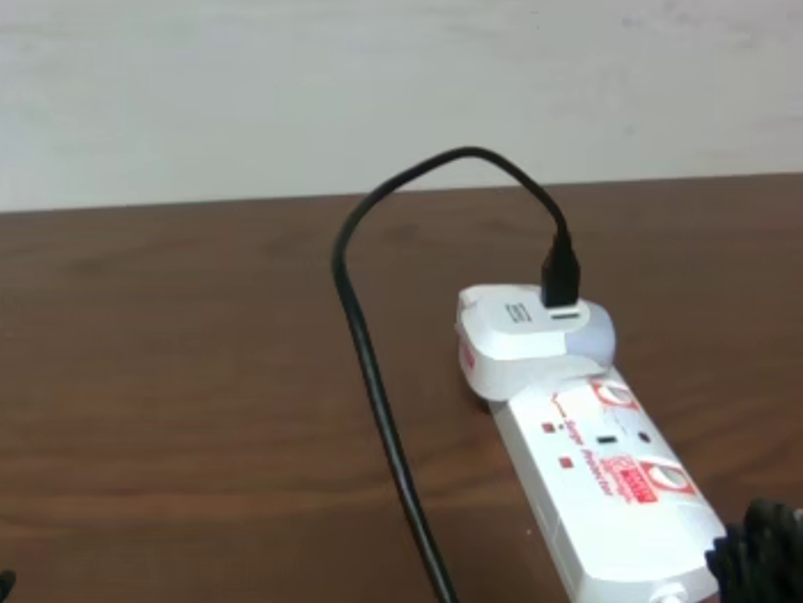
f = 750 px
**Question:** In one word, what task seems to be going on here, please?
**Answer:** Plugging

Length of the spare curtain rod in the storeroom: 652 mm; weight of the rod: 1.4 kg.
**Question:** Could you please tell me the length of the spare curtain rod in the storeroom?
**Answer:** 652 mm

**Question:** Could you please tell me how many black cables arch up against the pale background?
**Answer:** There is one black cable arching up there.

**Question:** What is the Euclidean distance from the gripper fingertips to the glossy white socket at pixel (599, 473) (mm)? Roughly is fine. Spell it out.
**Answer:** two hundred thirty-five millimetres

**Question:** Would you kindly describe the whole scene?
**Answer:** A white power strip with red markings lies on a dark brown wood-grain surface, with a white adapter attached at its far end. A black cable rises from the adapter and loops down towards the bottom of the view. Behind the surface is a plain, pale area, and dark objects poke in at the lower edges.

